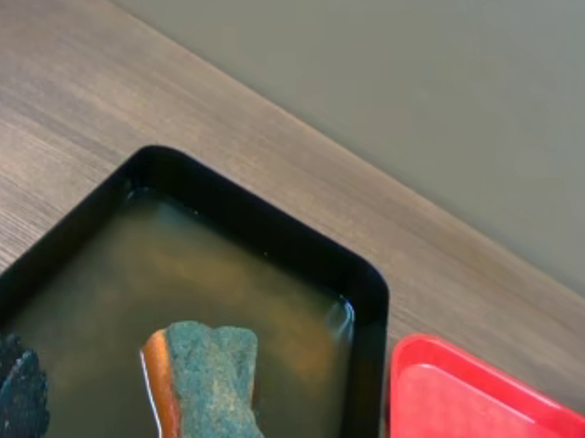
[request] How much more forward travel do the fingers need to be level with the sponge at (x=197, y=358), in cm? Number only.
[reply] 13.2
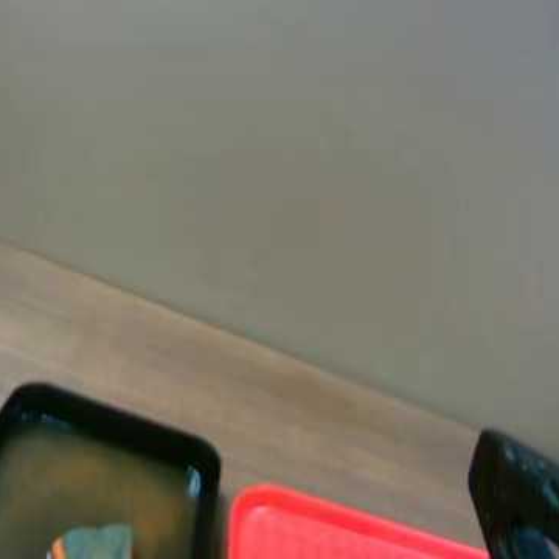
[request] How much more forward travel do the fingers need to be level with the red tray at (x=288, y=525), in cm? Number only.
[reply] 23.8
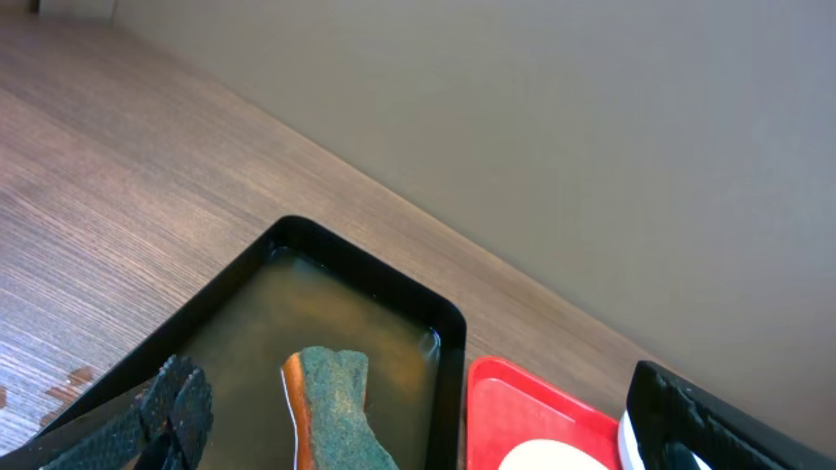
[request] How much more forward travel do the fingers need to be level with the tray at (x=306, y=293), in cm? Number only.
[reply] 23.1
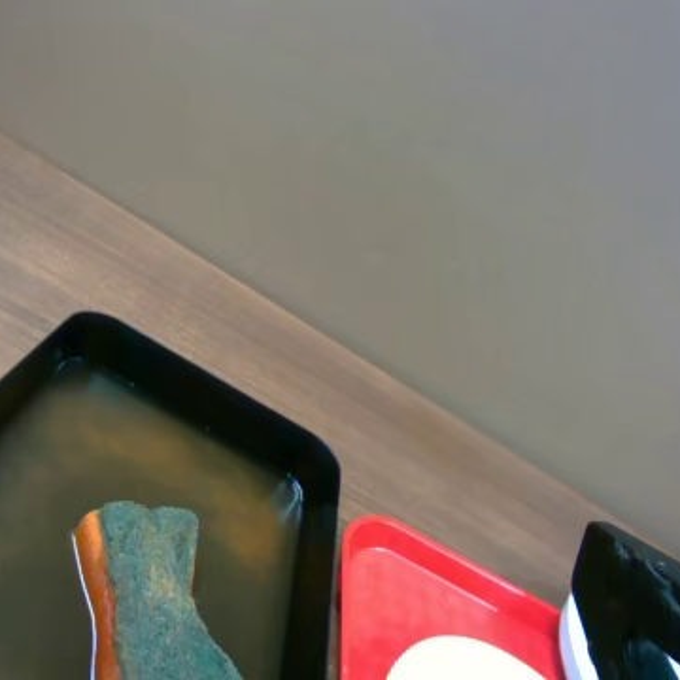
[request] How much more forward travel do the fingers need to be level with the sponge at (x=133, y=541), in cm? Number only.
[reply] 13.2
